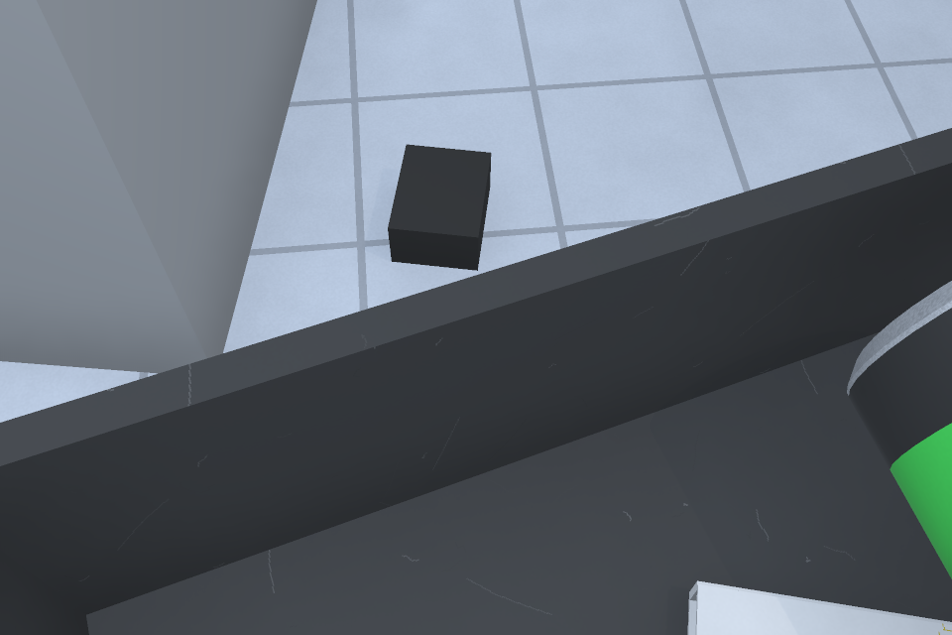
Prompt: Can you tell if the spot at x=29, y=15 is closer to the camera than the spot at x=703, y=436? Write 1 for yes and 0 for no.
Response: 1

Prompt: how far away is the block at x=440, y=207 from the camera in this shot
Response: ~24.9 cm

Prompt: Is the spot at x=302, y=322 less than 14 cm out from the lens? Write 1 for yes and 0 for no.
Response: 0

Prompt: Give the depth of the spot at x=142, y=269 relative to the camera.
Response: ~19.8 cm

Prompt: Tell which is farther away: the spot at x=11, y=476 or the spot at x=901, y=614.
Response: the spot at x=901, y=614

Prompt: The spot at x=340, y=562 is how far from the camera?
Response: ~20.9 cm

